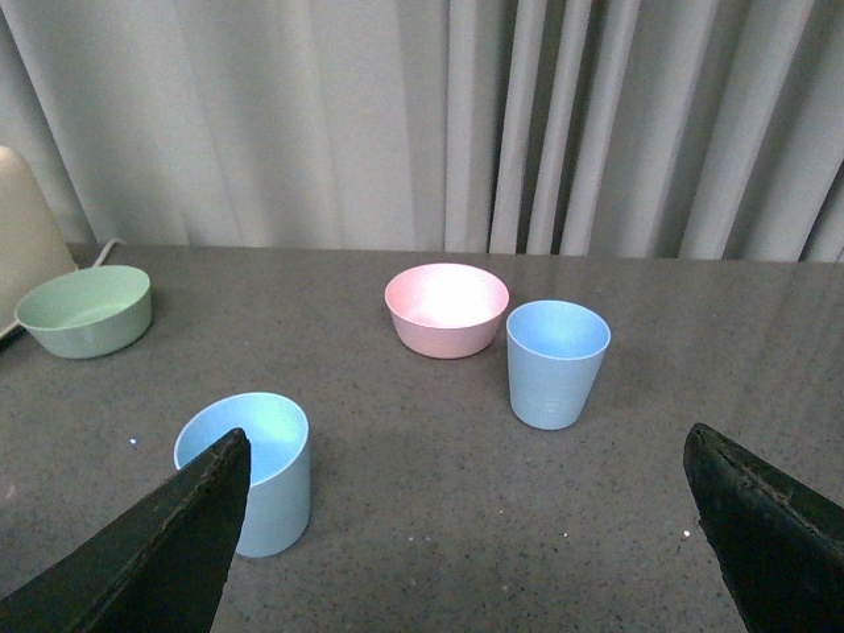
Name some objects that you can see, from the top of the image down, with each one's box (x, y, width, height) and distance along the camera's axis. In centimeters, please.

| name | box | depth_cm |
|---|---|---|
| pink bowl | [385, 264, 124, 95] | 55.9 |
| green bowl | [16, 265, 136, 94] | 56.7 |
| light blue cup | [506, 301, 105, 129] | 43.9 |
| light blue cup | [174, 393, 137, 165] | 31.1 |

